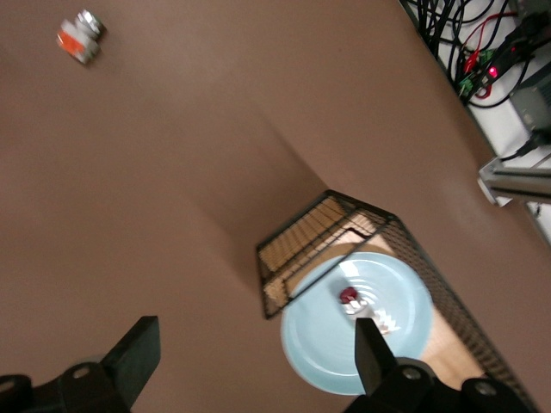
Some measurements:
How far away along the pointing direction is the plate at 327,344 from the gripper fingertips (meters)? 0.242 meters or so.
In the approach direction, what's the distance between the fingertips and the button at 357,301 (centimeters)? Close to 24.0 centimeters.
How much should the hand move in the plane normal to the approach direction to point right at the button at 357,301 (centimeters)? Go 10.8 centimeters right and 7.2 centimeters down.
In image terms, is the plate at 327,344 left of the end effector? no
